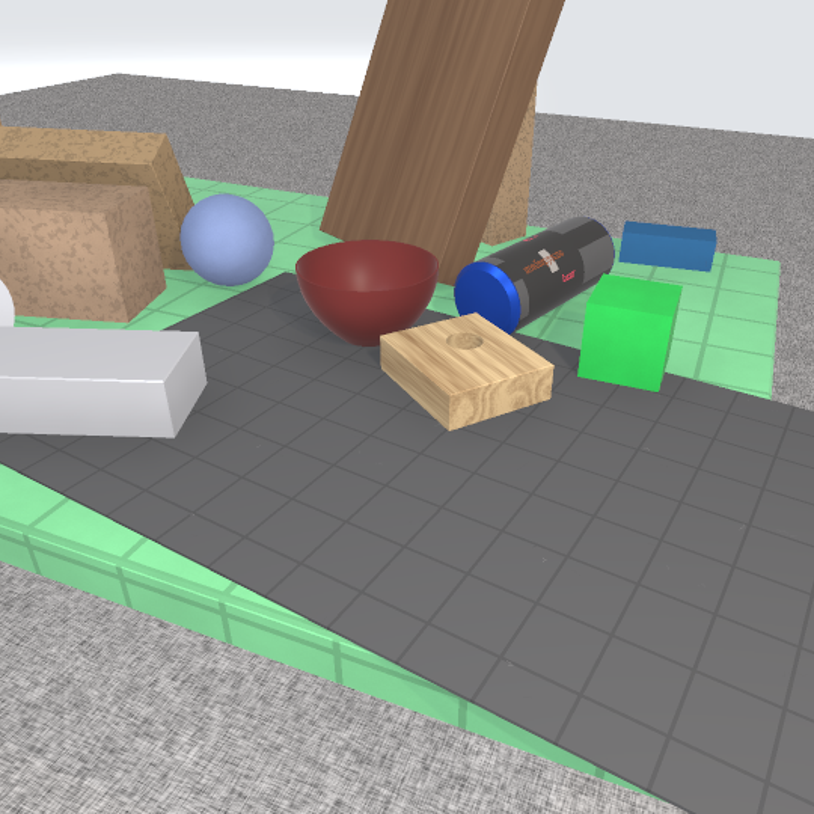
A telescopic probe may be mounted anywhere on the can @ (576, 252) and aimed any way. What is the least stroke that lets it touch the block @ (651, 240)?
6.3cm.
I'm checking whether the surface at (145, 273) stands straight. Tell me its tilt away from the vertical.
0 deg.
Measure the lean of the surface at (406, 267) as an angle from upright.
17 deg.
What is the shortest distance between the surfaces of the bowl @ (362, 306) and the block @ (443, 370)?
0.8cm.
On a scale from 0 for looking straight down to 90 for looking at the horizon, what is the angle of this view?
58 deg.
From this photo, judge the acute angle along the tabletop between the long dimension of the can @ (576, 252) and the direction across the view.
49 deg.
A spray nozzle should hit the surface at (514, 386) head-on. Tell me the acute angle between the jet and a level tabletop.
0 deg.
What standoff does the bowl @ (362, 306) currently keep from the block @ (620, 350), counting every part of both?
9.7cm.
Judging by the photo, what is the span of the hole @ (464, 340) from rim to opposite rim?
2.2cm.
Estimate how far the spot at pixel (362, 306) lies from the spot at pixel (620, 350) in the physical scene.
15.5cm.
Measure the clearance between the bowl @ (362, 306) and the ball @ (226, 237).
6.0cm.
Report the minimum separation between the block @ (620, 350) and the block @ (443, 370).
3.1cm.
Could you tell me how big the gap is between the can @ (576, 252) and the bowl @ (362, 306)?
1.4cm.
